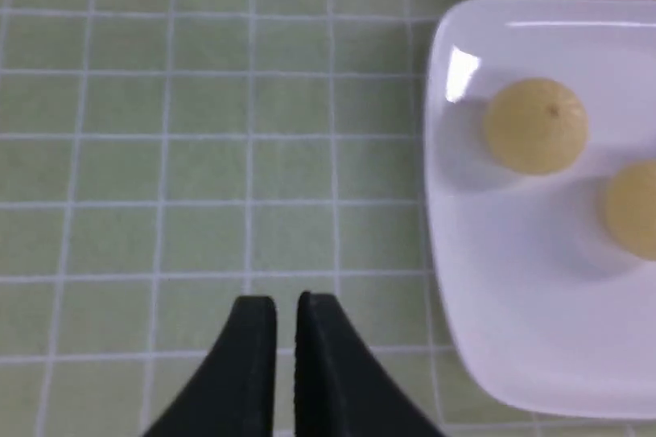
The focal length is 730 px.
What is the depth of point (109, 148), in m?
0.404
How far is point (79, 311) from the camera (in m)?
0.371
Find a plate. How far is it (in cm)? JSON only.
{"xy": [542, 356], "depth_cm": 37.7}
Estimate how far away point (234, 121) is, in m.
0.415
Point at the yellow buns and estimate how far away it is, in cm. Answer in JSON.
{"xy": [534, 126], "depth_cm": 38.5}
